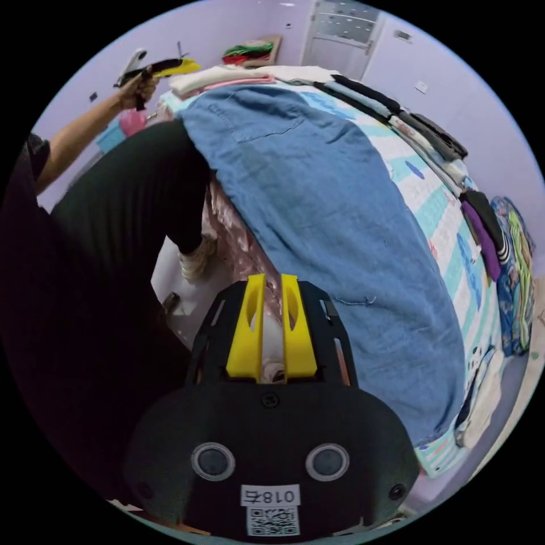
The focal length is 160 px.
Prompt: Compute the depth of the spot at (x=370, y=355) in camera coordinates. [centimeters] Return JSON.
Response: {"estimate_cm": 18.8}

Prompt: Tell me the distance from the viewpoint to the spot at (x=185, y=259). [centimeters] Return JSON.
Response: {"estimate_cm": 60.4}

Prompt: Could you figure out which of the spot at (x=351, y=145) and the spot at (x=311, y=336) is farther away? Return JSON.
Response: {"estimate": "spot at (x=351, y=145)"}

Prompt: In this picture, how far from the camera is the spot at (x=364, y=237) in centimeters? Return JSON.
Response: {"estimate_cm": 19.6}

